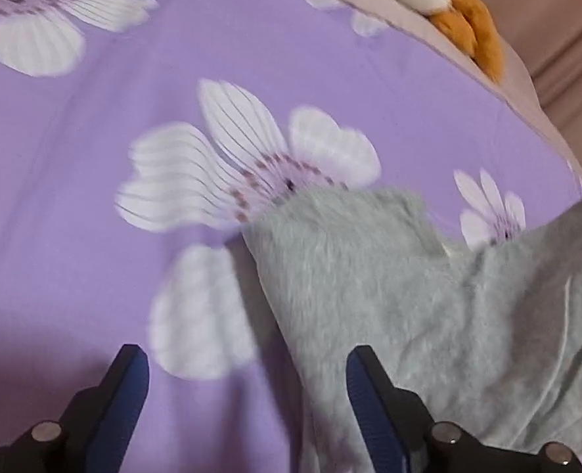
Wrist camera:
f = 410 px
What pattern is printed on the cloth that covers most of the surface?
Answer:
Large white flowers
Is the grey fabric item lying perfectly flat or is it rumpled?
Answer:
Rumpled
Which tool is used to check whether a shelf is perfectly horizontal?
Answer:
A spirit level
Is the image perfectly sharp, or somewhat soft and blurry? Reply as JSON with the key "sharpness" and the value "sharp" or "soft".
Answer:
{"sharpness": "soft"}
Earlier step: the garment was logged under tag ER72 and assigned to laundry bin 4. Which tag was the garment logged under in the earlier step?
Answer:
The garment was logged under tag ER72.
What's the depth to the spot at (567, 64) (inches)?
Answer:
47.8 inches
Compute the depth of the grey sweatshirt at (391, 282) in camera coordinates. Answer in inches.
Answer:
8.2 inches
